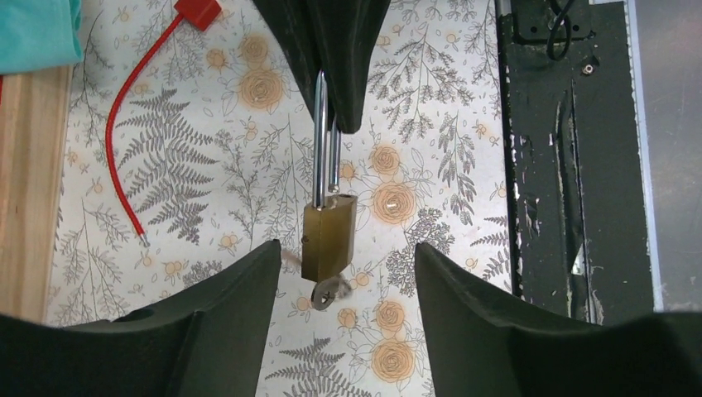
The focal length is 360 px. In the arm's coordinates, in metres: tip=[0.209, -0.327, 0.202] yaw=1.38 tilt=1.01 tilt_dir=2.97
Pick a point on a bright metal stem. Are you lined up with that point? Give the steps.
Bright metal stem: at (320, 93)
Spot straight below the gripper: (347, 247)
Error right in the picture ≈ -0.007 m
Error up in the picture ≈ 0.048 m
Picture right, in the arm's axes = (cos(yaw), sin(yaw)) = (cos(1.38), sin(1.38)) = (0.190, 0.982)
Picture up, in the arm's axes = (-sin(yaw), cos(yaw)) = (-0.982, 0.190)
Move = error right × picture right + error up × picture up = -0.007 × (0.190, 0.982) + 0.048 × (-0.982, 0.190) = (-0.048, 0.002) m
New position = tip + move = (0.209, -0.327) + (-0.048, 0.002) = (0.161, -0.325) m
Length of the move = √((-0.048)² + 0.002²) = 0.048 m
Lined up (within 0.02 m)? 0.048 ≥ 0.02, so no
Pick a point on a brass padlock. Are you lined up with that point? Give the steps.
Brass padlock: at (329, 211)
Spot straight below the gripper: (347, 247)
Error right in the picture ≈ -0.005 m
Error up in the picture ≈ 0.011 m
Picture right, in the arm's axes = (cos(yaw), sin(yaw)) = (cos(1.38), sin(1.38)) = (0.190, 0.982)
Picture up, in the arm's axes = (-sin(yaw), cos(yaw)) = (-0.982, 0.190)
Move = error right × picture right + error up × picture up = -0.005 × (0.190, 0.982) + 0.011 × (-0.982, 0.190) = (-0.012, -0.003) m
New position = tip + move = (0.209, -0.327) + (-0.012, -0.003) = (0.197, -0.330) m
Length of the move = √((-0.012)² + (-0.003)²) = 0.012 m
Lined up (within 0.02 m)? 0.012 < 0.02, so yes
